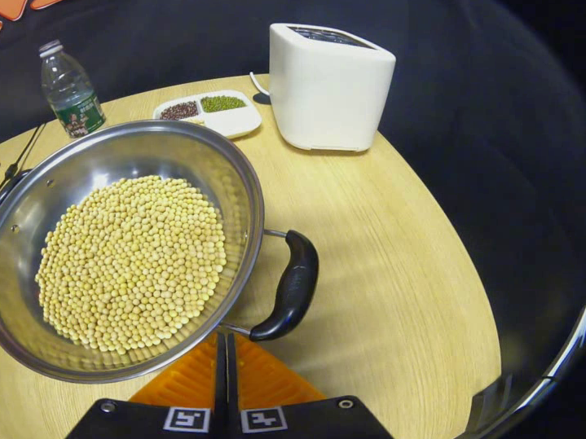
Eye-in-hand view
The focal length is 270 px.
Of the two, the white toaster at (330, 86) and point (397, 359), the farther is the white toaster at (330, 86).
The distance between the camera and the pale wooden table at (394, 268) comes out to 23.3 centimeters.
The range from the camera to point (226, 131) is 31.6 centimeters.
The segment joining point (397, 359) and the white toaster at (330, 86) has a length of 27.9 centimeters.
The depth at point (91, 196) is 21.4 centimeters.
How much farther point (352, 207) is than point (166, 212) from the camera: 5.2 centimeters.
